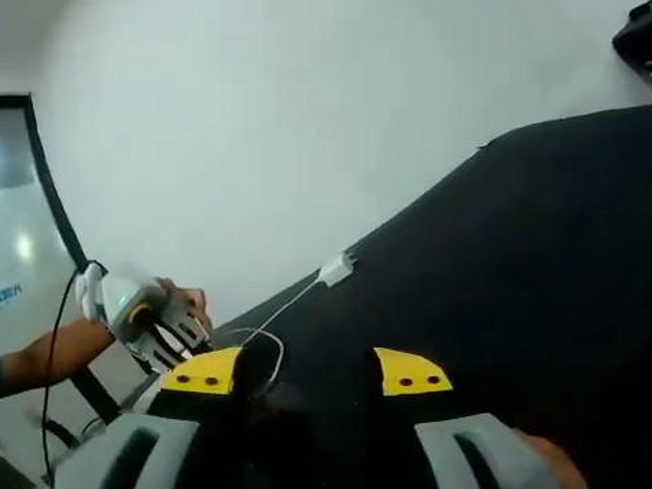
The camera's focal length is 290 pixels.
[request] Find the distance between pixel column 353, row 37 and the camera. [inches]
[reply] Maybe 20.7 in.
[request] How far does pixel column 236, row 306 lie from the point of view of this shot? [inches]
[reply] Depth: 31.1 in.
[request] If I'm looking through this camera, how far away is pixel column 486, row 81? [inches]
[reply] Depth: 19.4 in.
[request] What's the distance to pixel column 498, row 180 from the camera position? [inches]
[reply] Pixel column 498, row 180 sits about 12.6 in away.
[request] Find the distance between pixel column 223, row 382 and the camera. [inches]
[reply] Roughly 3.1 in from the viewpoint.
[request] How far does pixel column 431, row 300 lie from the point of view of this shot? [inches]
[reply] Roughly 8.6 in from the viewpoint.
